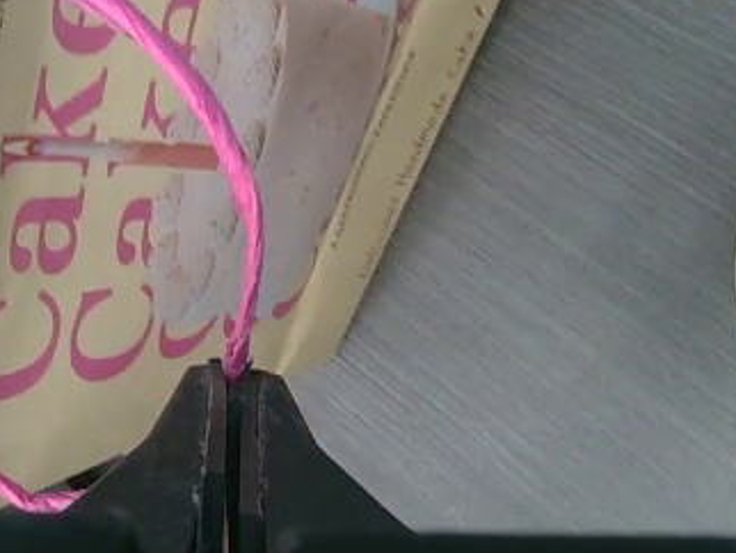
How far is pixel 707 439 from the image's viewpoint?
1.168ft

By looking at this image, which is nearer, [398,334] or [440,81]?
[440,81]

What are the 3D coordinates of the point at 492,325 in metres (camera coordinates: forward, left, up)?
(0.387, -0.051, -0.021)

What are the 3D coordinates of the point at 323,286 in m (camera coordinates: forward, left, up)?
(0.355, 0.018, -0.004)

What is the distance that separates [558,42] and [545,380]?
137 mm

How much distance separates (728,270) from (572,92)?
0.295 ft

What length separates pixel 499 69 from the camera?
0.38 metres

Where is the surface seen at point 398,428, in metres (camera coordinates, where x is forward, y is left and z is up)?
(0.406, -0.013, -0.068)

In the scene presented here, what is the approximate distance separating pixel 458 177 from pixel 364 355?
90mm

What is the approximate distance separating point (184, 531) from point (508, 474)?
324mm

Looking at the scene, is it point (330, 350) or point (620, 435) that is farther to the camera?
point (330, 350)

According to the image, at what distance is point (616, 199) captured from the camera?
364 millimetres

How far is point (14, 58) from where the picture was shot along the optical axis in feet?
0.58

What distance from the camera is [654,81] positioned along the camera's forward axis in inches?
14.01

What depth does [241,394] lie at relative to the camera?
0.412ft

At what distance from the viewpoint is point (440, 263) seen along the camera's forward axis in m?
0.39

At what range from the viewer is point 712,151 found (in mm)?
350

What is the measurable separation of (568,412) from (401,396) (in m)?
0.07

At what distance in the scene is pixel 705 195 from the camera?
351 millimetres

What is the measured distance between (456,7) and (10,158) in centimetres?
19.5
